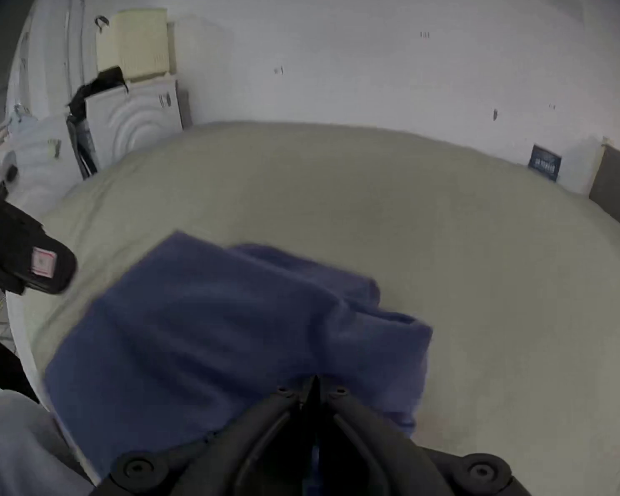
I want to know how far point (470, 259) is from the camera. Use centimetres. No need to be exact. About 21 centimetres
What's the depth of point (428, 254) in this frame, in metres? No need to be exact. About 0.22 metres
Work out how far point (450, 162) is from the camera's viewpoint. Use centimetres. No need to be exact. About 51 centimetres
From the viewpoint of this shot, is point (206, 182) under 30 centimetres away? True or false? False
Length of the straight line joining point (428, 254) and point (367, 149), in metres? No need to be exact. About 0.39 metres
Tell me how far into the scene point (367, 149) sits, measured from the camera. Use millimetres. About 530 millimetres
